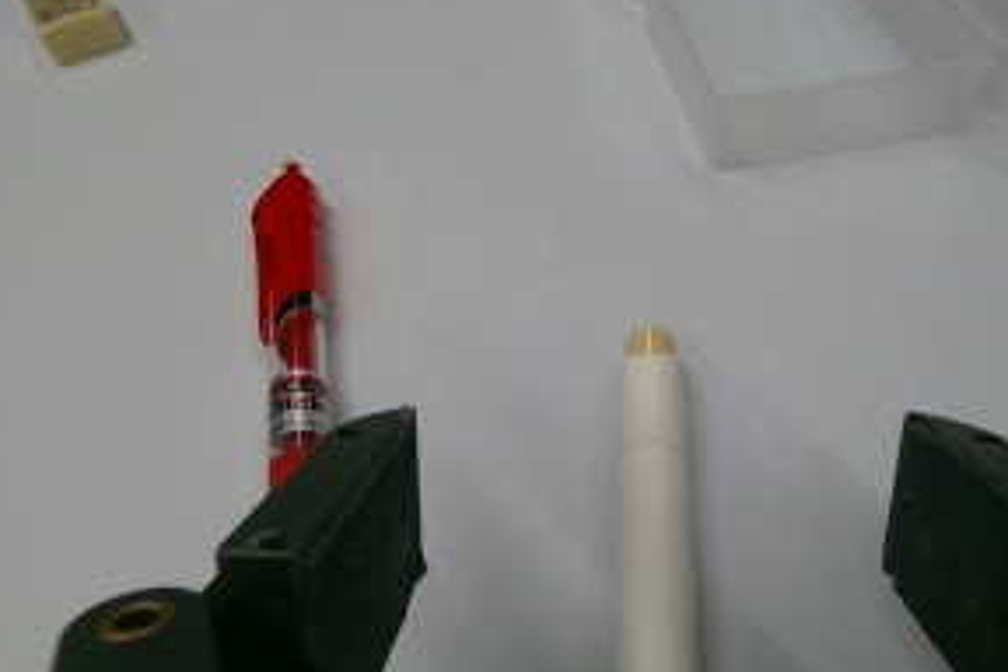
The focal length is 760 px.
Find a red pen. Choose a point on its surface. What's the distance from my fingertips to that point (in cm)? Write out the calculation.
Where the fingertips would meet: at (640, 446), depth ≈ 11.2 cm
Red pen: at (285, 215), depth ≈ 18.1 cm
Ahead = object depth − fingertip depth = 18.1 − 11.2 = 6.9 cm
Right of the fingertips ≈ -7.9 cm
Down from the fingertips ≈ -5.1 cm
Straight-line distance = √(ahead² + right² + down²) = √(6.9² + (-7.9)² + (-5.1)²) = 11.7 cm
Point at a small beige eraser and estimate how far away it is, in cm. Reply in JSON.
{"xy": [78, 26], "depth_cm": 24.5}
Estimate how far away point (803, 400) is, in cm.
14.8
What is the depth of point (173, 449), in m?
0.154
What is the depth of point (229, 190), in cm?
20.3
